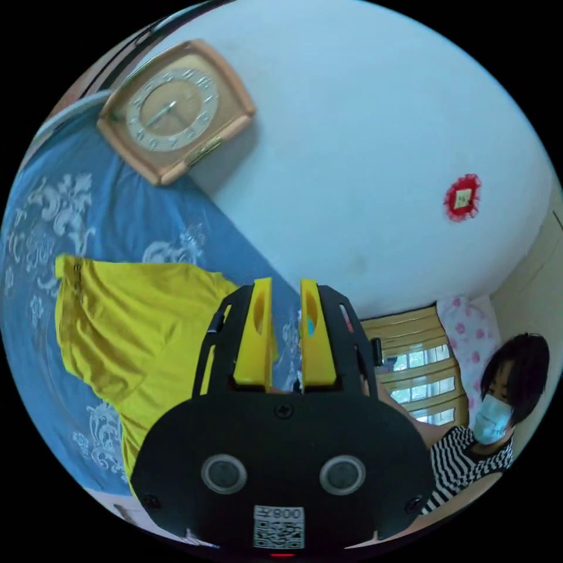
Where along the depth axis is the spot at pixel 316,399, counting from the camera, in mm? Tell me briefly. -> About 50 mm from the camera.
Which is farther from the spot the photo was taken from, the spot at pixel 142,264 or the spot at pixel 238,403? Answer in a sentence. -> The spot at pixel 142,264 lies farther out.
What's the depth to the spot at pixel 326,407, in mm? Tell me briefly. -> Depth: 47 mm.
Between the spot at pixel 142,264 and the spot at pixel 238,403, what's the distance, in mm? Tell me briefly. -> About 424 mm apart.
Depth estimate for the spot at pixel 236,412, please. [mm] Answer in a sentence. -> That's 45 mm.
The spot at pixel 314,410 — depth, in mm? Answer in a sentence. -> The spot at pixel 314,410 sits about 46 mm away.
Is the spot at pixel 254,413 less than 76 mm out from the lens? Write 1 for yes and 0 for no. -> 1
